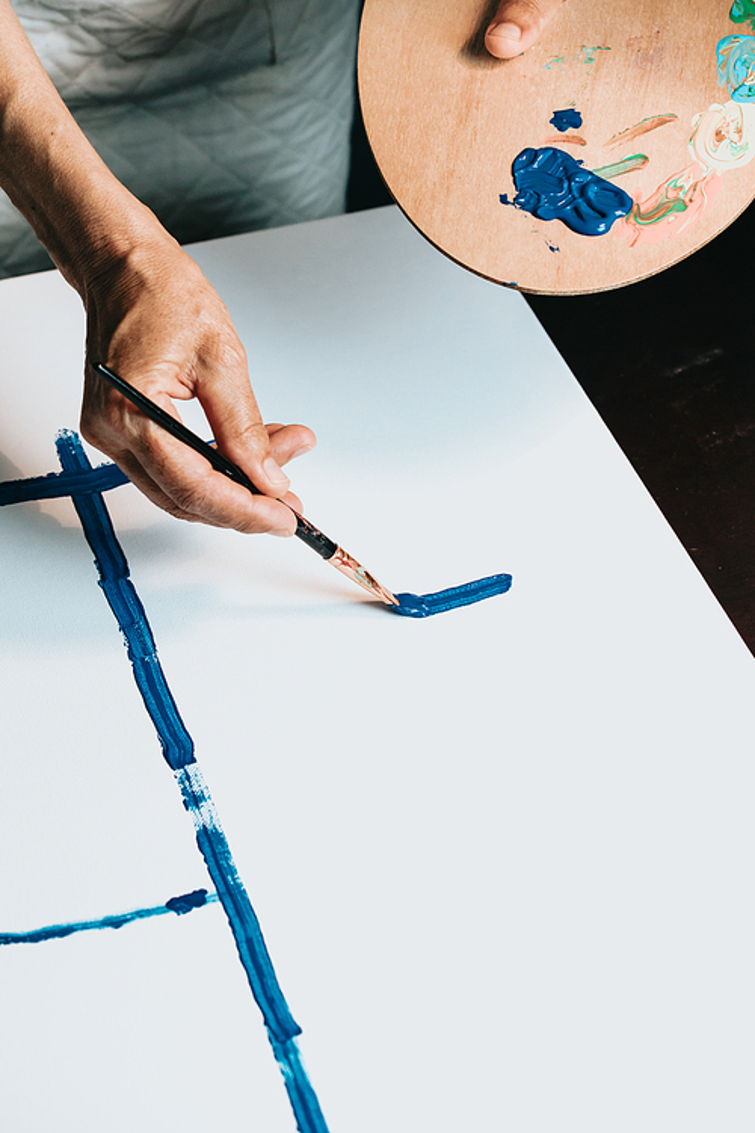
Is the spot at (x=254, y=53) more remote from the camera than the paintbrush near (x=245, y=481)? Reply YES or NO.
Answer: YES
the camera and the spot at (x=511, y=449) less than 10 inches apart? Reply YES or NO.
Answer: NO
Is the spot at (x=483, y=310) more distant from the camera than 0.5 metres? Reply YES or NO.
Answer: YES
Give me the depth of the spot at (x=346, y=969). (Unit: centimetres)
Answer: It's 50.6 centimetres away.
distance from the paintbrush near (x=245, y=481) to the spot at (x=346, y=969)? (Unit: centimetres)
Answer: Approximately 21.2 centimetres.
